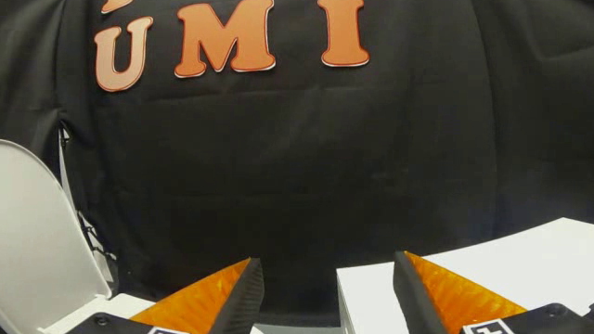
The spot at x=207, y=191 appears at a camera distance of 48.2 inches.
In camera coordinates, the spot at x=274, y=87 has a depth of 43.8 inches.
The distance of the spot at x=341, y=109 from the spot at x=104, y=77 is about 43.8 inches.
From the lens, the spot at x=200, y=127 is about 45.8 inches away.
Going straight from the spot at x=200, y=127 to the spot at x=112, y=151 covers 19.8 inches.
